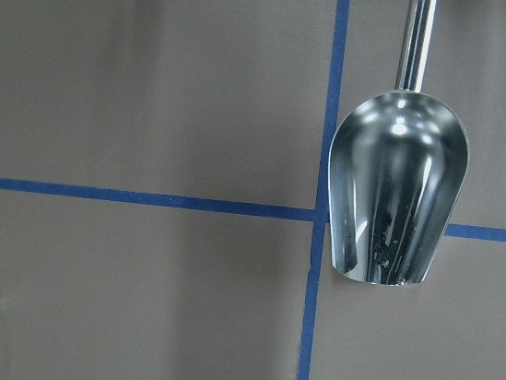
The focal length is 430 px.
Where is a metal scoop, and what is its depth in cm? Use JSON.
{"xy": [400, 149], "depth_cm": 30.8}
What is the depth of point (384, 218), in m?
0.321
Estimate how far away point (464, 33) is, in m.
0.335
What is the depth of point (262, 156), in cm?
35.3
